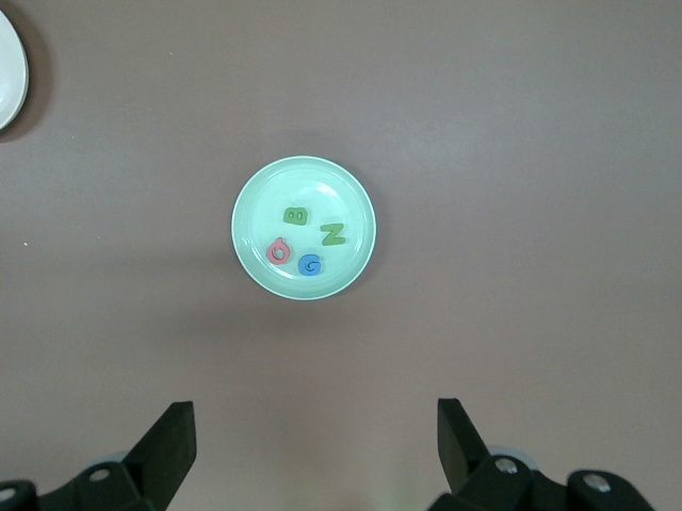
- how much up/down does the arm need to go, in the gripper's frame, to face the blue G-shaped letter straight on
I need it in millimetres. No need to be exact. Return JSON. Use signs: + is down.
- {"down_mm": -1}
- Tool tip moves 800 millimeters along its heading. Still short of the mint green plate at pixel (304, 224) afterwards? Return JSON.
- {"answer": false}
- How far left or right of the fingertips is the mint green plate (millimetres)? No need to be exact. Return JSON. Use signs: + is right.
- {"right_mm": -41}
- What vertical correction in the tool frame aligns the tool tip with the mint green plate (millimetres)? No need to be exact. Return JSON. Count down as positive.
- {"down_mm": -57}
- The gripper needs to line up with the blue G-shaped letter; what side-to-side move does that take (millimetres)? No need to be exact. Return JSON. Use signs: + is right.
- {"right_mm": -34}
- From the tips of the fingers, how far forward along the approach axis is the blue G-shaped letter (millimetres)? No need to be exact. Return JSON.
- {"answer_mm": 431}
